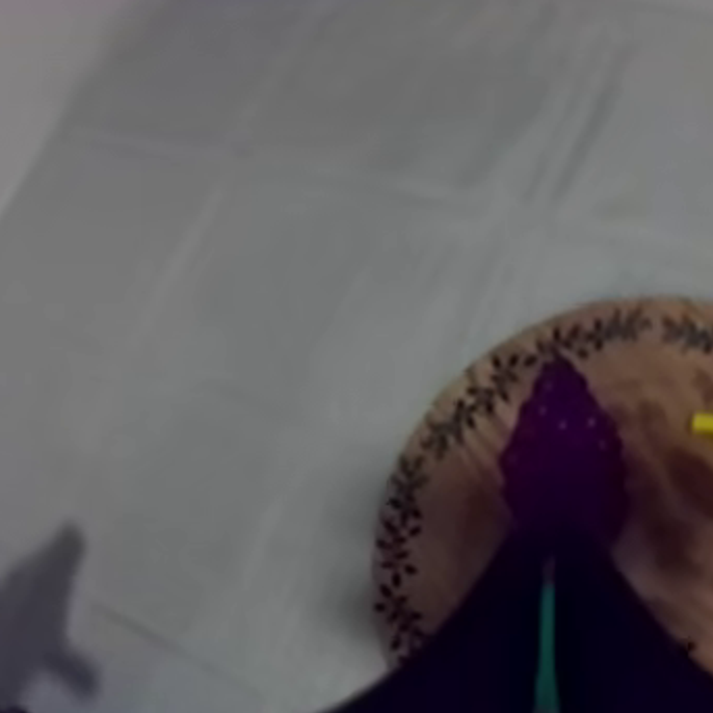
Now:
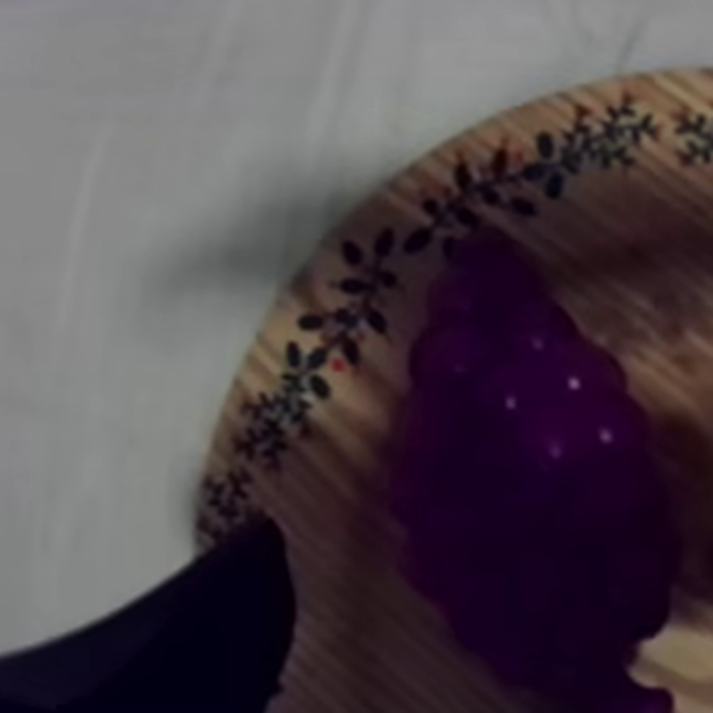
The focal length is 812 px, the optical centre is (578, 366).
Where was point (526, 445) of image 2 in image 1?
[569, 440]
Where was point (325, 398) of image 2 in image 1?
[472, 427]
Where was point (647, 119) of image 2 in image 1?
[648, 319]
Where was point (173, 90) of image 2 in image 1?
[410, 265]
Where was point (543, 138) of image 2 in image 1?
[597, 321]
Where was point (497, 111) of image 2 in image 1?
[578, 306]
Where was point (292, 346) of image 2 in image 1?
[460, 400]
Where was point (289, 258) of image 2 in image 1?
[466, 360]
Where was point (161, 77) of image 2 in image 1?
[403, 257]
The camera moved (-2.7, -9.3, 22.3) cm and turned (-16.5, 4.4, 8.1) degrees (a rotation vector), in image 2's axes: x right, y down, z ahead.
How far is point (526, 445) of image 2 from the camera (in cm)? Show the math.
Match in image 1: (569, 440)
Lens distortion: small
Without the rotation = (569, 440) rotated by (16.5, -4.4, -8.1) degrees = (500, 209)
Parallax in y = 209 - 445 = -236 px
Pixels from centre = 209 - 366 = -157 px
Depth = (focal length * move down - pixels from centre * move ahead) / parallax = (812 * (-9.3) - (-157) * 22.3) / (-236) = (-7551.6 - (-3501.1)) / (-236) = -4050.5 / (-236) = 17.2 cm
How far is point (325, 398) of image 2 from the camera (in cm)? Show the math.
Match in image 1: (472, 427)
Lens distortion: too large to triangulate
Depth by eye ~ 21.6 cm
